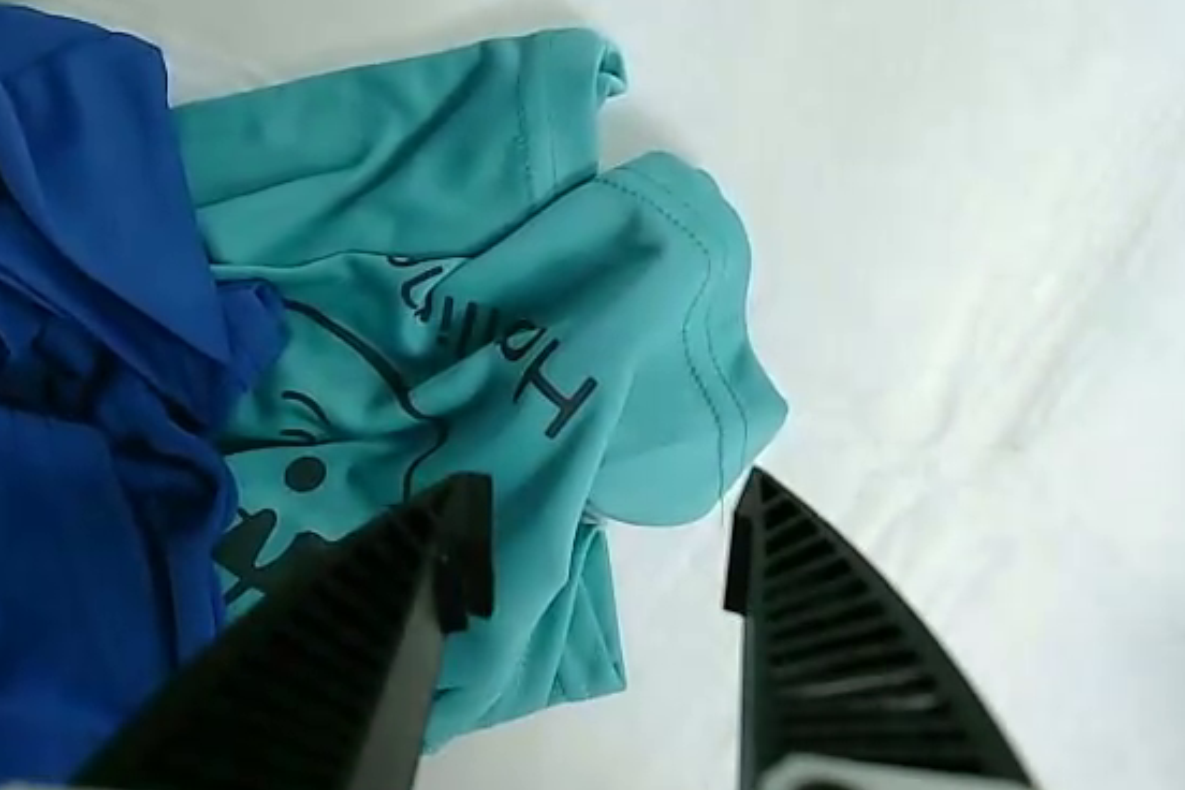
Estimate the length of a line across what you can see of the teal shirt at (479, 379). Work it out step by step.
Real size ≈ 17.6 cm
Opposite edges: (414, 59), (546, 704)
Size in the image = sqrt((546 - 414)^2 + (704 - 59)^2) = 658 px
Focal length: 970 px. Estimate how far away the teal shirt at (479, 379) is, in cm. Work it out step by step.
Distance = focal length * real size / size in the image = 970 * 17.6 / 658 = 25.9 cm
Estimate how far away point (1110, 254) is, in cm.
25.5
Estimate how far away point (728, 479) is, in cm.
24.1
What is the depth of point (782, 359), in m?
0.260
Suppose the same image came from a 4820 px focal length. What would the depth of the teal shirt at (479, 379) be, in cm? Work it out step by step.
Distance = focal length * real size / size in the image = 4820 * 17.6 / 658 = 128.9 cm
